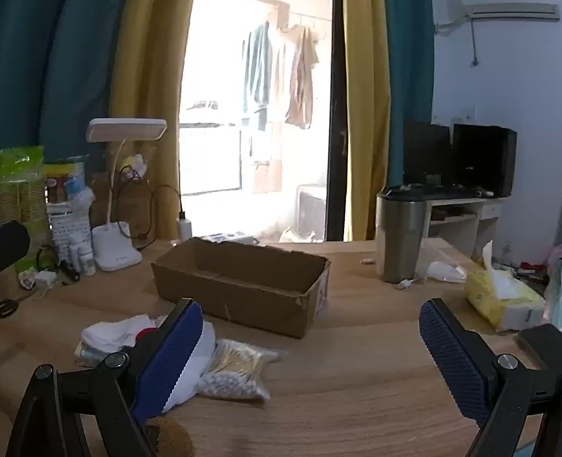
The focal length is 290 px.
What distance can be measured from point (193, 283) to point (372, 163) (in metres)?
0.96

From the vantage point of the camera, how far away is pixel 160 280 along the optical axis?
448 mm

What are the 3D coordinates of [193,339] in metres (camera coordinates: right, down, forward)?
(-0.035, 0.044, 0.106)

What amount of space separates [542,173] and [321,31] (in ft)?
6.05

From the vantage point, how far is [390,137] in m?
1.18

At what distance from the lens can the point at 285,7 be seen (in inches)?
63.05

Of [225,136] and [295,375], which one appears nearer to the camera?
[295,375]

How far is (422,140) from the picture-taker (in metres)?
1.59

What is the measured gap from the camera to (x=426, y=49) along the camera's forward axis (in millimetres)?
1384

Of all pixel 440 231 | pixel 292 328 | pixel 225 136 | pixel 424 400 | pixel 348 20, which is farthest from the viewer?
pixel 225 136

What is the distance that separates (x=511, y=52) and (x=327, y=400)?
7.830 ft

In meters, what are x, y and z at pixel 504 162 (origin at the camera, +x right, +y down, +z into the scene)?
(1.389, -0.406, 1.390)

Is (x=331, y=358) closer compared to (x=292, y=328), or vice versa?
(x=331, y=358)

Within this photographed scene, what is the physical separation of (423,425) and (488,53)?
239.4cm

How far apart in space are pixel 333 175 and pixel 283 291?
42.70 inches

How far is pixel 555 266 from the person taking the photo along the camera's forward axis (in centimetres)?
101.5

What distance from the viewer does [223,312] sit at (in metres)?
0.41

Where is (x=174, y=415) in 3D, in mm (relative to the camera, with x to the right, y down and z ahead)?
(-112, 189, 236)

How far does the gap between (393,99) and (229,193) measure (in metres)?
1.35

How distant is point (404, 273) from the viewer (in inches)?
19.85

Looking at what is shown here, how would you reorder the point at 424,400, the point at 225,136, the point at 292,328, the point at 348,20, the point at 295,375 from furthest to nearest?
the point at 225,136, the point at 348,20, the point at 292,328, the point at 295,375, the point at 424,400

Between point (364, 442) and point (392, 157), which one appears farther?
point (392, 157)

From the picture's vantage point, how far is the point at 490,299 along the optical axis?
343 millimetres
